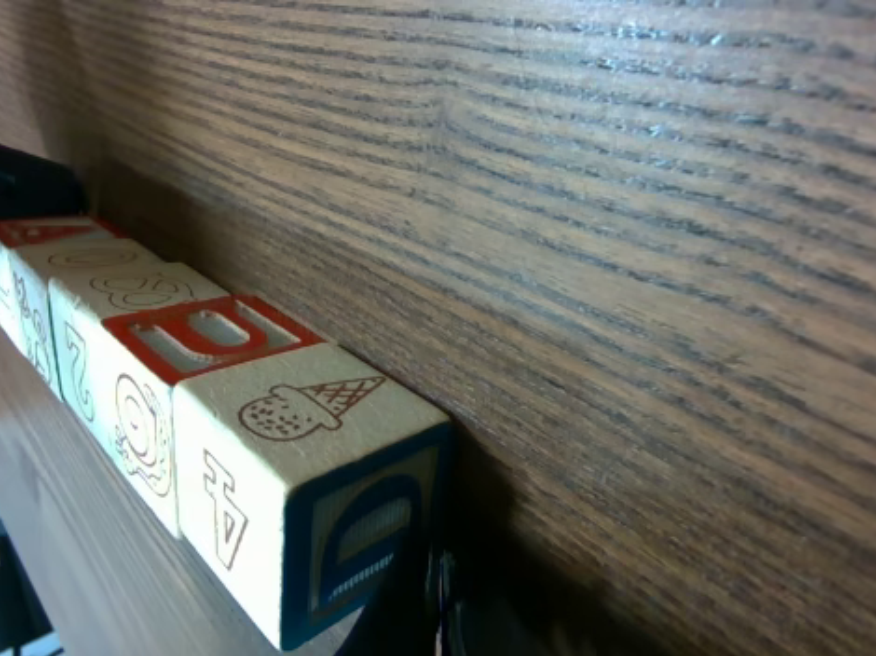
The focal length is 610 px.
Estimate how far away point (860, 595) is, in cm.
5.8
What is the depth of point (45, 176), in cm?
17.6
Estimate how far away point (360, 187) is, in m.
0.096
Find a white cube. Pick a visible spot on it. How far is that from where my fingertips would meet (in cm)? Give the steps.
Where the fingertips would meet: at (440, 555), depth ≈ 9.5 cm
White cube: at (312, 446), depth ≈ 7.9 cm
Ahead = object depth - fingertip depth = 7.9 - 9.5 = -1.6 cm
Right of the fingertips ≈ -1.7 cm
Down from the fingertips ≈ -2.0 cm
Total distance = √(ahead² + right² + down²) = √((-1.6)² + (-1.7)² + (-2.0)²) = 3.1 cm
